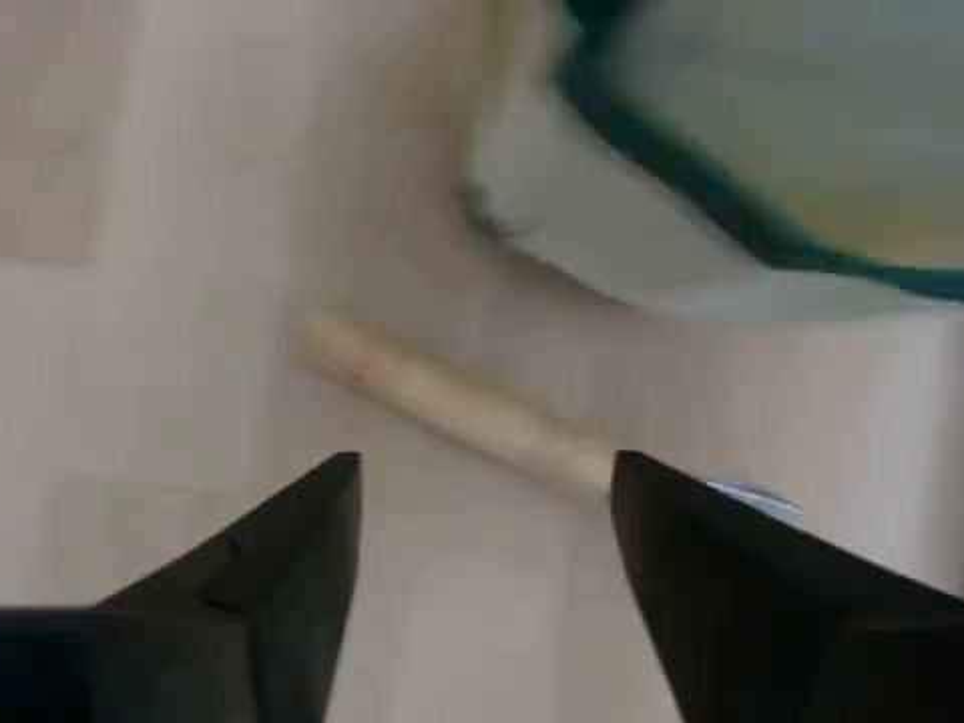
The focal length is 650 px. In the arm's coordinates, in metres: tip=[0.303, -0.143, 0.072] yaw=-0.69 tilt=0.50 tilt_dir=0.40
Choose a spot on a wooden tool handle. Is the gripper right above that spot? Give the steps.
Wooden tool handle: pixel (468, 410)
Spot straight below the gripper: (395, 451)
Gap right in the picture ≈ 0.020 m
Gap up in the picture ≈ 0.011 m
Picture right, in the arm's axes = (cos(yaw), sin(yaw)) = (cos(-0.69), sin(-0.69)) = (0.771, -0.637)
Picture up, in the arm's axes = (-sin(yaw), cos(yaw)) = (0.637, 0.771)
Move = gap right × picture right + gap up × picture up = 0.020 × (0.771, -0.637) + 0.011 × (0.637, 0.771) = (0.022, -0.004) m
Goal = tip + move = (0.303, -0.143) + (0.022, -0.004) = (0.325, -0.147) m
Distance to move = √(0.022² + (-0.004)²) = 0.022 m
Lined up (within 0.02 m)? 0.022 ≥ 0.02, so no
